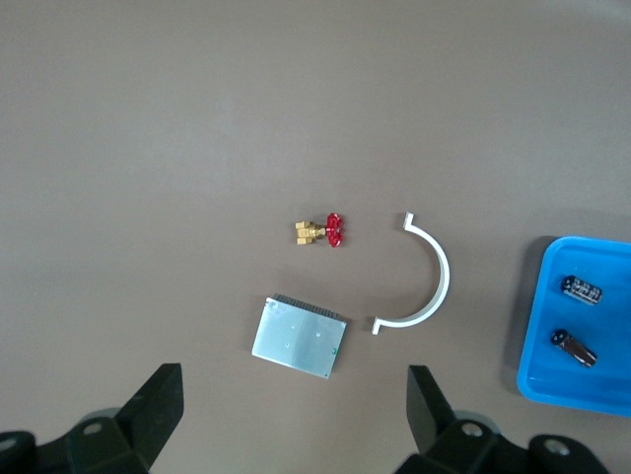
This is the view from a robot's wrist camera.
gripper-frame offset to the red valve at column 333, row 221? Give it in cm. 3.2 to the right; 5.5 up; 41.2 forward
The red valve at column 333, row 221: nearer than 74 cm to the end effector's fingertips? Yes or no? yes
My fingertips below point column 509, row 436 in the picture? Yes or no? no
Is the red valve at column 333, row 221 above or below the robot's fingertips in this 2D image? above
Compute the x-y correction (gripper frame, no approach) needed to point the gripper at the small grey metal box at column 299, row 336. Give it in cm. 2.1 to the left; 12.4 down
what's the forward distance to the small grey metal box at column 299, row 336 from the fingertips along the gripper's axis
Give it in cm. 42.6
